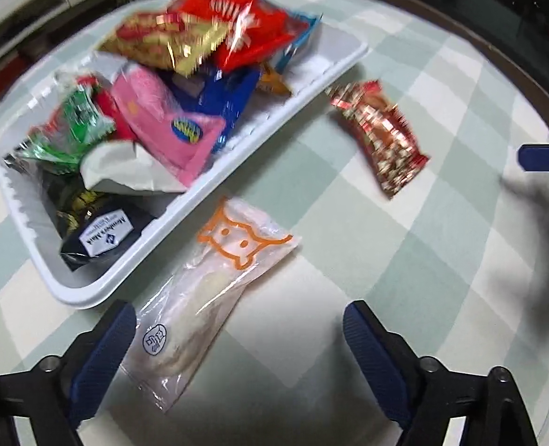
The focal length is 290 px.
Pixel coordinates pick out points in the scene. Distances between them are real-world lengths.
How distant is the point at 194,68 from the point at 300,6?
0.762 feet

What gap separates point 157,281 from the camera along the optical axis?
0.451 feet

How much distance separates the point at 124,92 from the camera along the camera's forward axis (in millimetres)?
143

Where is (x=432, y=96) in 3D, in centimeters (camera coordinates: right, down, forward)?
(14.3, -11.0, 21.1)

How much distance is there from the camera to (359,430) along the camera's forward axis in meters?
0.111

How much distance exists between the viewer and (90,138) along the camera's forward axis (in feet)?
0.417

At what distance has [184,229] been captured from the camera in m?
0.149

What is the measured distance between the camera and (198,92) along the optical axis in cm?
15.7

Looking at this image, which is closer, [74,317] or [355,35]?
[74,317]

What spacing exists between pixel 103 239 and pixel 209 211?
0.192ft

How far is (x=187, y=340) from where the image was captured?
4.69 inches

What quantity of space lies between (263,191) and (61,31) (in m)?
1.978

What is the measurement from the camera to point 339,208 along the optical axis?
0.161m

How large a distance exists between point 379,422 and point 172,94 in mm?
215

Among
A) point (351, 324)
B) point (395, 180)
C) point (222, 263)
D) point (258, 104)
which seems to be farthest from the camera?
point (258, 104)

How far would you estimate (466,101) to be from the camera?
0.215 m

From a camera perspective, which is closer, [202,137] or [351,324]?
[351,324]

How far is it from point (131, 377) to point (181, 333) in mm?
38

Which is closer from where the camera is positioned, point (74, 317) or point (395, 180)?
point (74, 317)

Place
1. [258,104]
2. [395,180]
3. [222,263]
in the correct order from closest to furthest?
1. [222,263]
2. [395,180]
3. [258,104]

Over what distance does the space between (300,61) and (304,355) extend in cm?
22.0

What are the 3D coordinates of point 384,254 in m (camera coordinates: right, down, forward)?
(0.061, 0.017, 0.151)

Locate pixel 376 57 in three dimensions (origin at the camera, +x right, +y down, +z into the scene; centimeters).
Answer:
(10.1, -15.6, 23.1)
